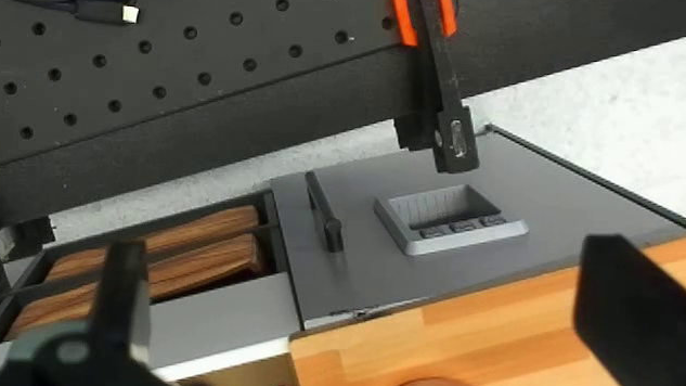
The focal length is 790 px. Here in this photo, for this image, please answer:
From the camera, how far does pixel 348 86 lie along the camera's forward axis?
44.8 centimetres

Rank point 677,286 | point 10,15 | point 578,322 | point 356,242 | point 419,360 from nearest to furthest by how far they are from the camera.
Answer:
point 677,286, point 578,322, point 10,15, point 419,360, point 356,242

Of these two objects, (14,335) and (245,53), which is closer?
(245,53)

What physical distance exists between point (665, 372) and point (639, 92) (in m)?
1.14

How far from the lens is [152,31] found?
0.42 metres

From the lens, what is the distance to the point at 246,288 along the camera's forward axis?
762 mm

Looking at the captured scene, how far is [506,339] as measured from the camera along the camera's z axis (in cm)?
65.4

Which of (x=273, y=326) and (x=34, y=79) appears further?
(x=273, y=326)

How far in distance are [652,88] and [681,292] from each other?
1.14 m

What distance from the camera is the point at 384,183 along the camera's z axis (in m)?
0.98

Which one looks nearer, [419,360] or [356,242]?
[419,360]

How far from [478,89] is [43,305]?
25.57 inches

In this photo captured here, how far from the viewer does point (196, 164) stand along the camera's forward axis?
1.484 ft

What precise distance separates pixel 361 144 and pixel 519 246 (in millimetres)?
499

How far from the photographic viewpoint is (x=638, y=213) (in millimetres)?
736

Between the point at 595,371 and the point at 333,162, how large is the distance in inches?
23.34

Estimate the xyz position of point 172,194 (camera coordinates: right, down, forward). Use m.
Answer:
(-0.253, 0.002, 1.160)

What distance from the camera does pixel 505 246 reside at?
72.4cm

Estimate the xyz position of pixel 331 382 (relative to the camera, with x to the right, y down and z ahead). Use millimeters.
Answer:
(-11, 152, 643)

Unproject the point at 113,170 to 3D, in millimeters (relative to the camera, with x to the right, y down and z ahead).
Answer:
(-133, -13, 447)

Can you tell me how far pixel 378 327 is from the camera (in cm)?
63.7

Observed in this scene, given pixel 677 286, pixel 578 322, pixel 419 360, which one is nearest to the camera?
pixel 677 286

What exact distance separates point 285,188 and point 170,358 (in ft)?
3.11
